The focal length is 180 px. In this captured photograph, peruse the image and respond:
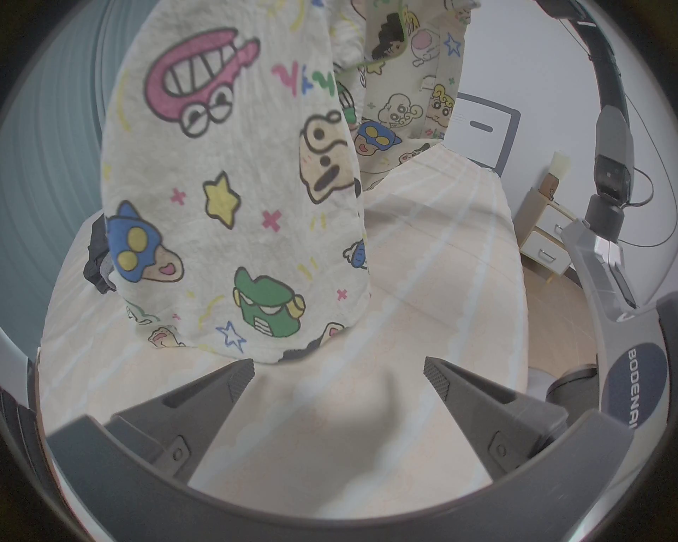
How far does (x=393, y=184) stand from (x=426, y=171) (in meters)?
0.232

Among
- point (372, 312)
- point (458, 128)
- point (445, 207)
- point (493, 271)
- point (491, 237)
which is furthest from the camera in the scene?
point (458, 128)

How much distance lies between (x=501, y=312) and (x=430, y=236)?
0.155 metres

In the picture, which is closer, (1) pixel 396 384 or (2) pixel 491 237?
(1) pixel 396 384

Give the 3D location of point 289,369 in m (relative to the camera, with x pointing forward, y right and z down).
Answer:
(0.135, -0.040, 0.080)

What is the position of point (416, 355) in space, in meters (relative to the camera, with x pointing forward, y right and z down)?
(0.145, 0.068, 0.074)

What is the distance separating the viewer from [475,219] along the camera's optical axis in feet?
1.109

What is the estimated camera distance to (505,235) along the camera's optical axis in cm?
31.2

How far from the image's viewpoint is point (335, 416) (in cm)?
11.1

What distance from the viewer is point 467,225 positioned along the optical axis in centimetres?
31.4

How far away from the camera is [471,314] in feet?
0.570

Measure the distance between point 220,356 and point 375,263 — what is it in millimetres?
195

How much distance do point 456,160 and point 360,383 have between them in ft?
3.546

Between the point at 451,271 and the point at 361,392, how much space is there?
189 mm

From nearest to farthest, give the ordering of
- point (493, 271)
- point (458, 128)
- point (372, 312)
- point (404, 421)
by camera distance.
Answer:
point (404, 421), point (372, 312), point (493, 271), point (458, 128)

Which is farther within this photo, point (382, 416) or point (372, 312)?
point (372, 312)

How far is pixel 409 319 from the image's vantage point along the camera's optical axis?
17.0 cm

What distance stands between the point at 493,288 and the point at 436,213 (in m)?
0.195

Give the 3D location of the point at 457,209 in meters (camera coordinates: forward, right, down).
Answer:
(0.361, 0.273, -0.141)

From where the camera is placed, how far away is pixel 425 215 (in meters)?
0.326

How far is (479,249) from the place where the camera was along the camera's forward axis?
26.2cm

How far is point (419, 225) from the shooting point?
0.978 ft

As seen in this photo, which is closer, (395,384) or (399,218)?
(395,384)
